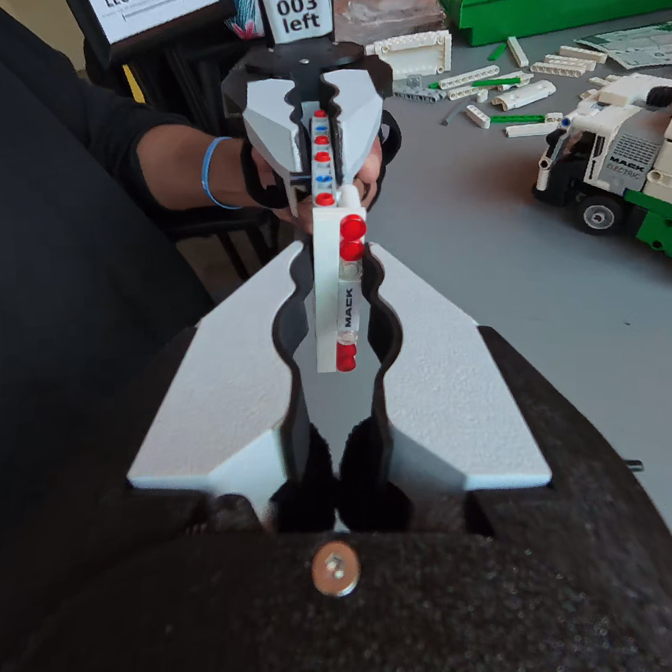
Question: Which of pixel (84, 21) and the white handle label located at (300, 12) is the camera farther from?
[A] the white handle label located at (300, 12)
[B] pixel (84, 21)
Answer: [B] pixel (84, 21)

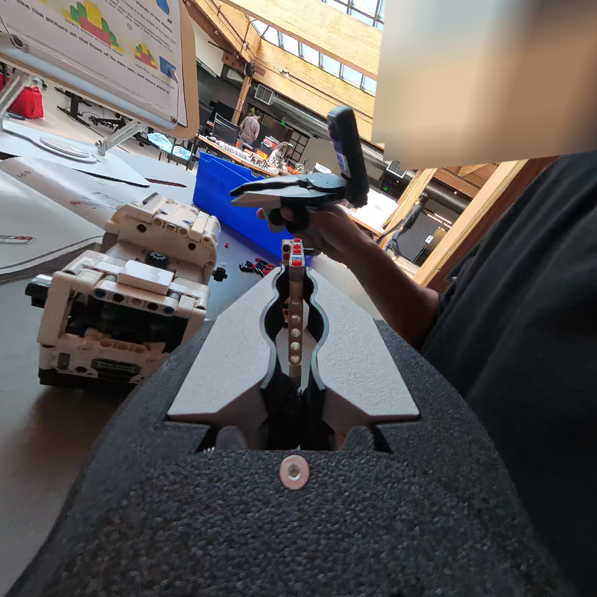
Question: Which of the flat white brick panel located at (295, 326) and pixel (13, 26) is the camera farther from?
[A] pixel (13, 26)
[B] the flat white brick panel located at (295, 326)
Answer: [A] pixel (13, 26)

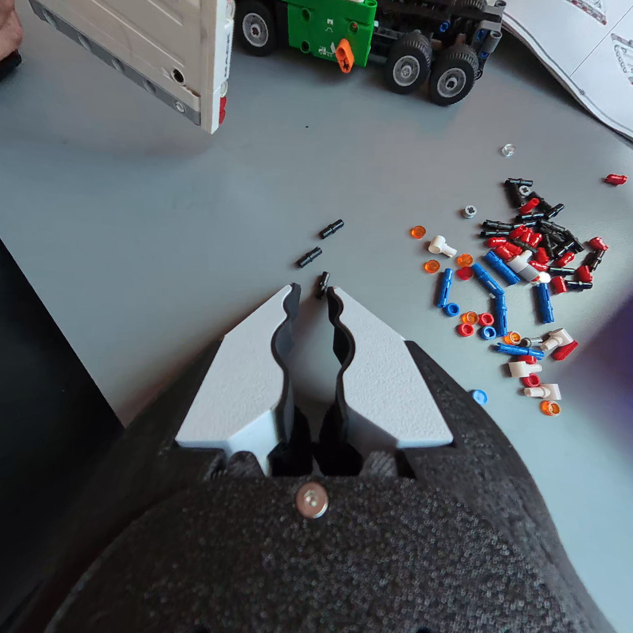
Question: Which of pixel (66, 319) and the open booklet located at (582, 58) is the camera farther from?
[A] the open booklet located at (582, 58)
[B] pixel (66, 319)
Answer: [A] the open booklet located at (582, 58)

